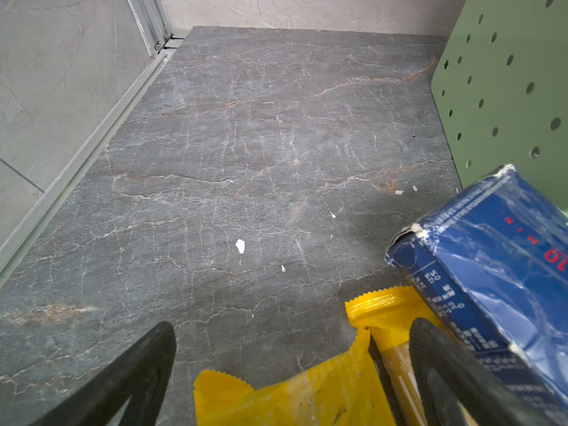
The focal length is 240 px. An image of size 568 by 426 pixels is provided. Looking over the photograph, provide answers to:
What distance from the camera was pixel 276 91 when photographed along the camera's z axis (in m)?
0.263

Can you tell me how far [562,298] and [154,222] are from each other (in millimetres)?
221

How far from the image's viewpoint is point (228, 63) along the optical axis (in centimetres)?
29.8

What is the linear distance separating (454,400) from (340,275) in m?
0.087

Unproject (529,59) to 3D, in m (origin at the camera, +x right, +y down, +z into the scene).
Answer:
(0.144, -0.084, 0.130)

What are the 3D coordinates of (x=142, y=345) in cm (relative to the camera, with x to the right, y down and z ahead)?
(-4.6, 4.1, 8.2)

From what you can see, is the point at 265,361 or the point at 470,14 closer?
the point at 265,361

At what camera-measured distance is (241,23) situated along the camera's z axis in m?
0.370

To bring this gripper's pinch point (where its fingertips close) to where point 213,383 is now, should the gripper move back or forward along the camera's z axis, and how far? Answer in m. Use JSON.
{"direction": "forward", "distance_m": 0.024}

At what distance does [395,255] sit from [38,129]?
1.144 ft

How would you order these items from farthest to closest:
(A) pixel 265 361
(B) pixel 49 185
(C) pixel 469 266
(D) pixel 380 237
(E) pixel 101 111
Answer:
1. (E) pixel 101 111
2. (B) pixel 49 185
3. (D) pixel 380 237
4. (A) pixel 265 361
5. (C) pixel 469 266

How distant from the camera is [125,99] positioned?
1.135 ft

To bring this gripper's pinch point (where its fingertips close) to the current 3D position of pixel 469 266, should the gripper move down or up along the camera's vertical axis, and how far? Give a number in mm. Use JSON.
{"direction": "up", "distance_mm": 28}

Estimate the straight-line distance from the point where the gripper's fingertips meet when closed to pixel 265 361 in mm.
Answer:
51

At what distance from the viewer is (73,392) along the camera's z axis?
0.437 feet

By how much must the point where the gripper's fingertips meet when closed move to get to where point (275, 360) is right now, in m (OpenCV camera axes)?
(-0.007, 0.029, 0.039)

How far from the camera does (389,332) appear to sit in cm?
12.3

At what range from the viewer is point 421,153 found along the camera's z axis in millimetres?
209

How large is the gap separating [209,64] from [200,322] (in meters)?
0.286

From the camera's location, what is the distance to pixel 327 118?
0.238 m

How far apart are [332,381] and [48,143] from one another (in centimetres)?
34.3

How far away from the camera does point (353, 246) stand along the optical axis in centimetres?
16.7

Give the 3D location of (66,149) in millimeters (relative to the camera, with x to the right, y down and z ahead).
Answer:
(-249, -68, 281)

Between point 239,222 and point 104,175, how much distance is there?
12.9 cm

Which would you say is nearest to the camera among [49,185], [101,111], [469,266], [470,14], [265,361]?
[469,266]

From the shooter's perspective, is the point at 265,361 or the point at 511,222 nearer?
the point at 511,222

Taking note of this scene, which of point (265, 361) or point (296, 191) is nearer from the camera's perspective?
point (265, 361)
